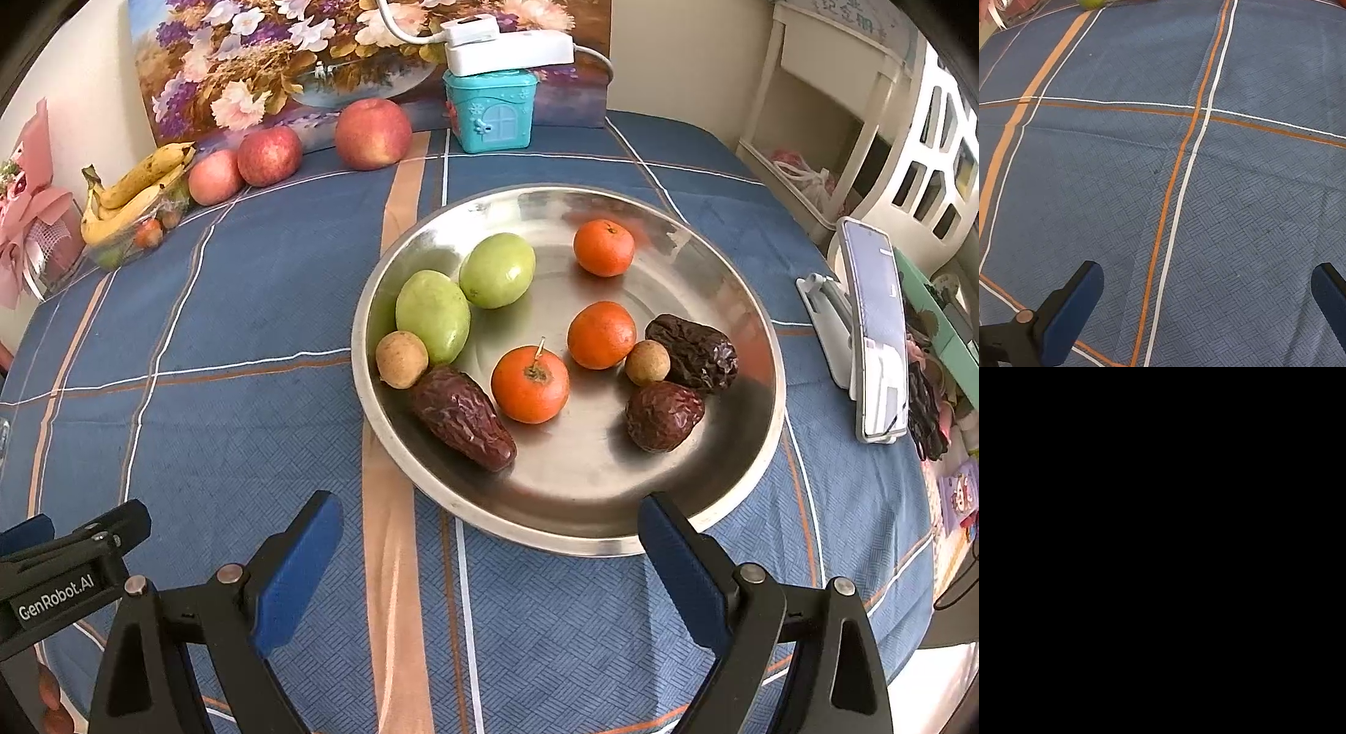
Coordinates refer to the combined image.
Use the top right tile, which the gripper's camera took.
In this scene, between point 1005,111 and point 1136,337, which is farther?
point 1005,111

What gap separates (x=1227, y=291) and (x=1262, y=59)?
0.668 feet

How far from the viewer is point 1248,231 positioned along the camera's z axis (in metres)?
0.16

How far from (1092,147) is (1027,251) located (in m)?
0.11

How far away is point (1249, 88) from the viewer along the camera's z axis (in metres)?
0.20

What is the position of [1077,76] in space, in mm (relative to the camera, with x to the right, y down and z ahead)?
(-102, -122, 260)

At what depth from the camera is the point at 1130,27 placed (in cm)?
27.1

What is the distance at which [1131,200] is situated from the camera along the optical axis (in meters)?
0.19

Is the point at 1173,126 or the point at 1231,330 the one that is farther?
the point at 1173,126

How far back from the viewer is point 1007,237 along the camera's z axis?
8.43 inches

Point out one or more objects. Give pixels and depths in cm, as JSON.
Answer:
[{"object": "table", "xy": [1242, 66], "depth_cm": 20.6}]

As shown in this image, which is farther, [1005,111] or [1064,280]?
[1005,111]

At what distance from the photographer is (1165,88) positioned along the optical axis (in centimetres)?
21.8

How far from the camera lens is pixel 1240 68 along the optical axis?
0.673 ft

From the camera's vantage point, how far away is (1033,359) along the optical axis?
50 mm

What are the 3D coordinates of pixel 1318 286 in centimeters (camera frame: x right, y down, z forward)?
(6.5, 4.5, 8.5)

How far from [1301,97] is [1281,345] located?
7.66 inches

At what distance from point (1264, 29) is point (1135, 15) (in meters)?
0.17
